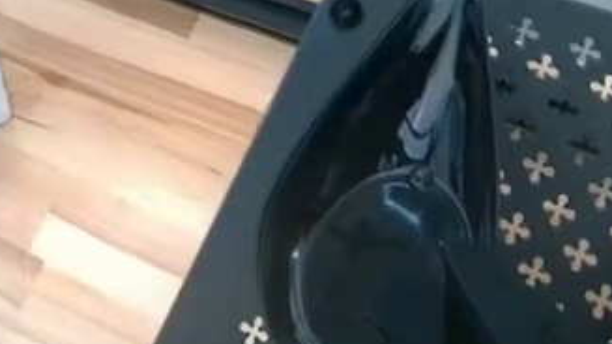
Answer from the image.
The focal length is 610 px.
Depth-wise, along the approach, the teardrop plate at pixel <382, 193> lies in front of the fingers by 3.4 cm.
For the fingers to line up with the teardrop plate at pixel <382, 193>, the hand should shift 1.1 cm to the left.
